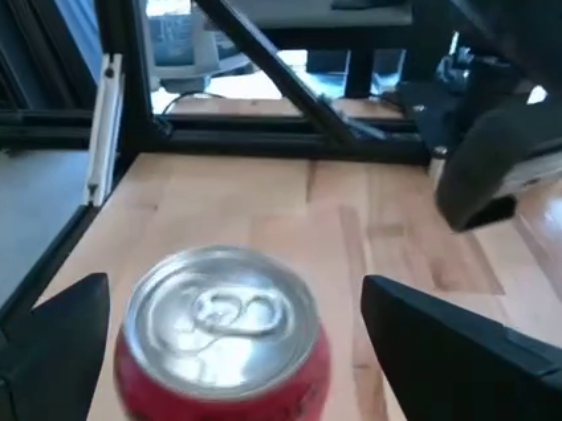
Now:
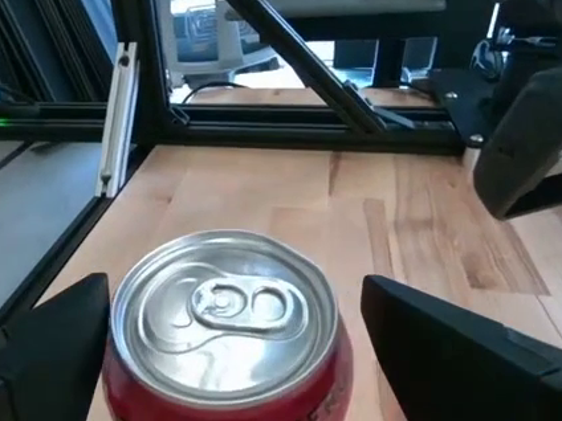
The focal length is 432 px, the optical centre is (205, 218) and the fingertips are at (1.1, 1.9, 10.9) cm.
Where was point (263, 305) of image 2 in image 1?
[255, 311]
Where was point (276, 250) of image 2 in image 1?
[265, 263]
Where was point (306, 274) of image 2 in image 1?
[292, 284]
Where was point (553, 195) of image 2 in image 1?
[499, 212]
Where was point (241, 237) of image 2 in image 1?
[233, 252]
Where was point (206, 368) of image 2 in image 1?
[207, 366]
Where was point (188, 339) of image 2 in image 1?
[191, 341]
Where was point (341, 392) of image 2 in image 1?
[321, 384]
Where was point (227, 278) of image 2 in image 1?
[223, 288]
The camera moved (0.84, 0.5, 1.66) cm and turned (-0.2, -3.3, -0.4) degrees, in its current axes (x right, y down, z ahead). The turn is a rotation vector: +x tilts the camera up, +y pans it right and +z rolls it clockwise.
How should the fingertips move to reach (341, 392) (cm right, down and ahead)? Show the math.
Same point in image 1: (321, 384)
Lens distortion: small
With the camera's turn undone = (321, 384) rotated by (0.2, 3.3, 0.4) degrees = (347, 386)
Disparity in x = 347 - 341 = 6 px, too small to triangulate
Depth by eye ~ 9.5 cm
Right of the camera = (x - centre x) * depth / focal length = (341 - 205) * 9.5 / 432 = 3.0 cm
Down from the camera = (y - centre y) * depth / focal length = (392 - 218) * 9.5 / 432 = 3.8 cm
Offset = (right, down, depth) - fingertips = (3.0, 3.8, 9.5) - (1.1, 1.9, 10.9) = (1.9, 1.9, -1.4) cm
Between the fingers? maybe
